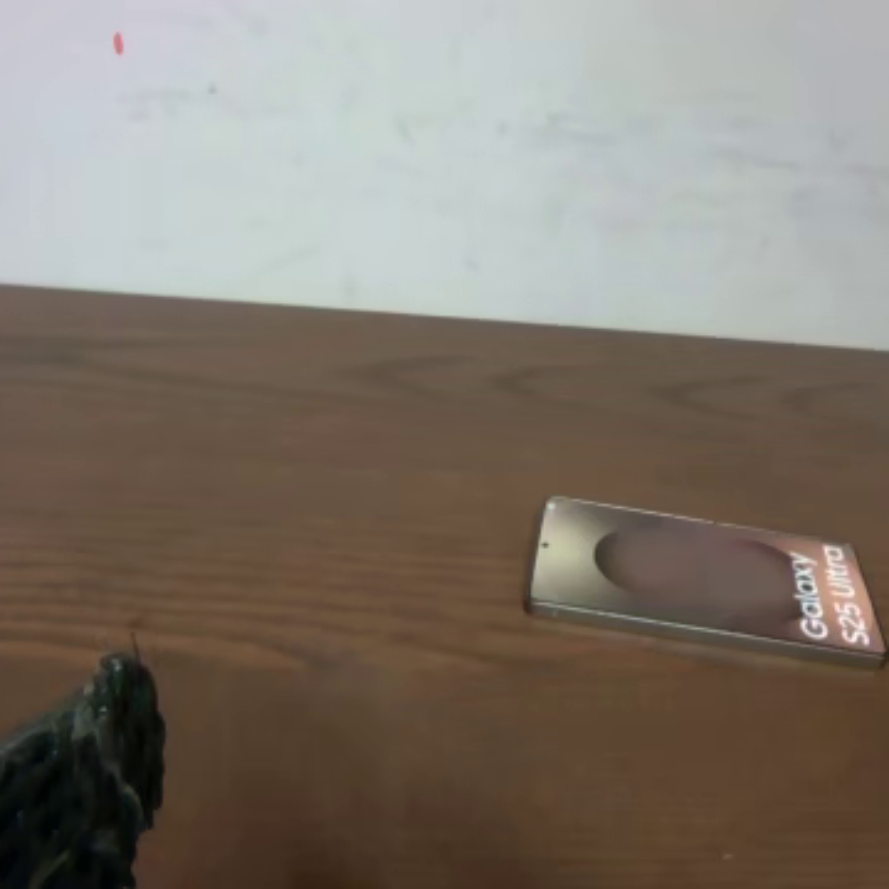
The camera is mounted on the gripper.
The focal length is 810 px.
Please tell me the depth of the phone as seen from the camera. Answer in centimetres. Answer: 37.1 centimetres
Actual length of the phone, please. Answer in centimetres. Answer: 15.7 centimetres
